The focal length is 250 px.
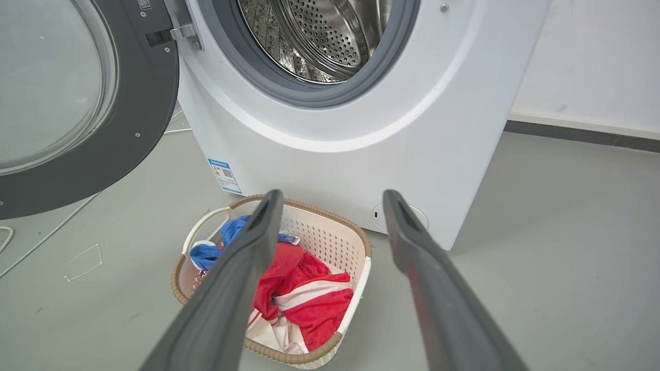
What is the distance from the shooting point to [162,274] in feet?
1.94

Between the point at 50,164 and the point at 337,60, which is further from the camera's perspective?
the point at 337,60

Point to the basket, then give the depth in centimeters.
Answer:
(319,212), 49.0 centimeters

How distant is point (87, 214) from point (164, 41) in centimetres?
68.3

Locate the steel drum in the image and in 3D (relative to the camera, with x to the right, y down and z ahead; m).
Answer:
(330,36), at (0.010, -0.414, 0.723)

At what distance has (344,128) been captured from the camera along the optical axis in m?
0.45

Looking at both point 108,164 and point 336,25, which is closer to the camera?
point 108,164

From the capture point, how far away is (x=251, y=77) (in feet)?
1.52

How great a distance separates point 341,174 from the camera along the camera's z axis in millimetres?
506

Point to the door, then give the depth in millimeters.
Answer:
[144, 103], 429 millimeters

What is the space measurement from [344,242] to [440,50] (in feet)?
1.15

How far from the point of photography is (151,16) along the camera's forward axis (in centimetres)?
38.7

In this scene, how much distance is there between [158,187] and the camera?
0.84 meters

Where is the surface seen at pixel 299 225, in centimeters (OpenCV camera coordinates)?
(-5.9, 9.2, 53.8)

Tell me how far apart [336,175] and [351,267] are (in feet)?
0.61

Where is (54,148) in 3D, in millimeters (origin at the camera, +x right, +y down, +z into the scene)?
(-415, -50, 372)

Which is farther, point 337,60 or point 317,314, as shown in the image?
point 337,60

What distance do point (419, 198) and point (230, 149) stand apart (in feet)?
1.42

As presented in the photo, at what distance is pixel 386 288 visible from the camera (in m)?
0.53

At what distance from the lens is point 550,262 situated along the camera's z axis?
52.8 cm
